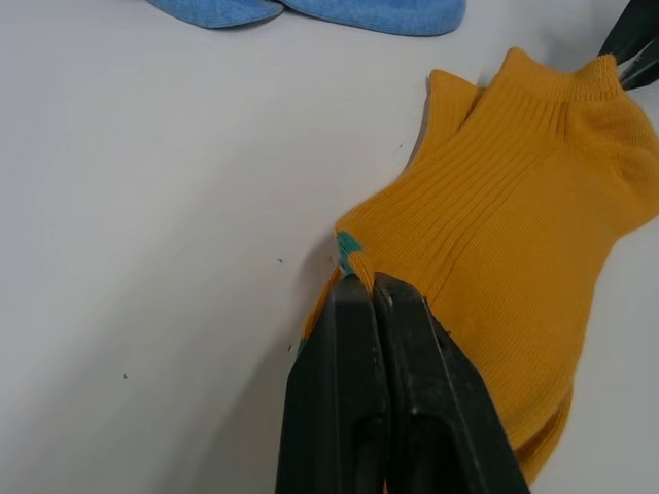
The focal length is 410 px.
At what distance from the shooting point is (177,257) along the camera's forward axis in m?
0.127

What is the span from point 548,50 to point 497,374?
0.765 ft

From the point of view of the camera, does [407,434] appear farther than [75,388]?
No

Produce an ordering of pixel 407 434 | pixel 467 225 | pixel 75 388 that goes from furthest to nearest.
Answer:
pixel 467 225, pixel 75 388, pixel 407 434

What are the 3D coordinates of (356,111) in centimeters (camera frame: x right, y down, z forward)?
(1.3, -5.9, 18.2)

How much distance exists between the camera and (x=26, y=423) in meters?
0.098

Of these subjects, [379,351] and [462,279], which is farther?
[462,279]

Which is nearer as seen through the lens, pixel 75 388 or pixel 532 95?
pixel 75 388

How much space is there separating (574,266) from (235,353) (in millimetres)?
112

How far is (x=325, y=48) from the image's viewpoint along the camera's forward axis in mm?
204

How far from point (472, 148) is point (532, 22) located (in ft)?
0.565

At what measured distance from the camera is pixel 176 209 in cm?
13.7

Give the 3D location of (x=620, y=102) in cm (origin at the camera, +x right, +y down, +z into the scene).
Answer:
(12.6, -6.2, 17.5)

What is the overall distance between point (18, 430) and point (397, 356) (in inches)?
3.71

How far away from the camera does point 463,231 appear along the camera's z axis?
0.131 m

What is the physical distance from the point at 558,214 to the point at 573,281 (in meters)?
0.028

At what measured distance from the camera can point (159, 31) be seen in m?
0.186

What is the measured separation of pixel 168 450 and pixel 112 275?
5.2 cm

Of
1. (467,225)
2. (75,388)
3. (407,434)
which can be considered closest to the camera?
(407,434)

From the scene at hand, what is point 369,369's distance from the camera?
6.2 centimetres

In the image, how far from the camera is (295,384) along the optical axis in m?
0.065

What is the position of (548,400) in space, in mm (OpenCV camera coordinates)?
(55, 39, 103)

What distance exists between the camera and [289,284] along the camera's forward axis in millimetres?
129
